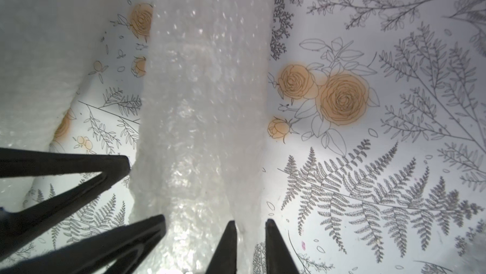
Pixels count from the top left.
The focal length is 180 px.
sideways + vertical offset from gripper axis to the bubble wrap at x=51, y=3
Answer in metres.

Aligning the claw with the bubble wrap at x=51, y=3 in gripper coordinates takes 0.134 metres to the left and 0.103 metres up.

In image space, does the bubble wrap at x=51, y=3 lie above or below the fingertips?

The bubble wrap at x=51, y=3 appears above the fingertips in the frame.

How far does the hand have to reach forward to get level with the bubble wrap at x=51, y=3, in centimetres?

Around 7.9 centimetres to go.

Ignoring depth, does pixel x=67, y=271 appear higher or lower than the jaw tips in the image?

Pixel x=67, y=271 is lower in the image.

